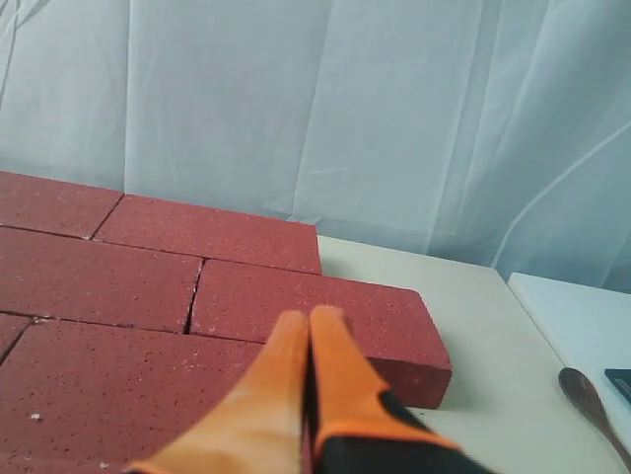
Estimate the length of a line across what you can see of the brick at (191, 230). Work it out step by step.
True span ≈ 23.2 cm
Endpoints: (110, 217), (317, 250)
Span in pixels = √((317 − 110)² + (250 − 217)²) = 210 px
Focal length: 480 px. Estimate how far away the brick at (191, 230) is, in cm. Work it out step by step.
Depth = focal length × true span / span in pixels = 480 × 23.2 / 210 = 53.0 cm
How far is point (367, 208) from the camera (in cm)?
73.3
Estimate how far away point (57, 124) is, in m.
0.670
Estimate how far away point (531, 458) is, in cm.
43.2
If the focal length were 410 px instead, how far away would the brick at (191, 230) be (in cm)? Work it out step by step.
Depth = focal length × true span / span in pixels = 410 × 23.2 / 210 = 45.3 cm
